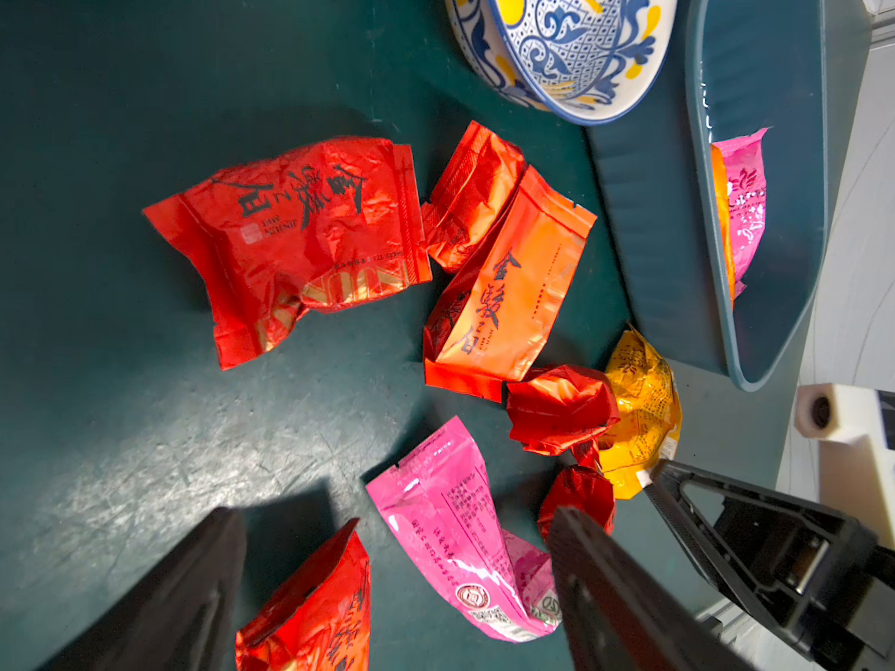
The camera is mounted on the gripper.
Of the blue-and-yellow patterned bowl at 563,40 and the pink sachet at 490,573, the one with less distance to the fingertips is the pink sachet.
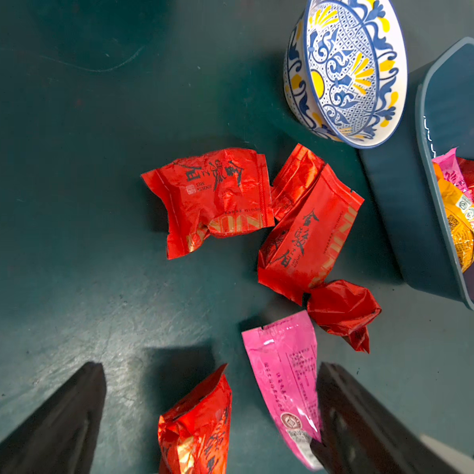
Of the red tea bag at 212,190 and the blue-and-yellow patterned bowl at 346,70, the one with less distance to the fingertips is the red tea bag.
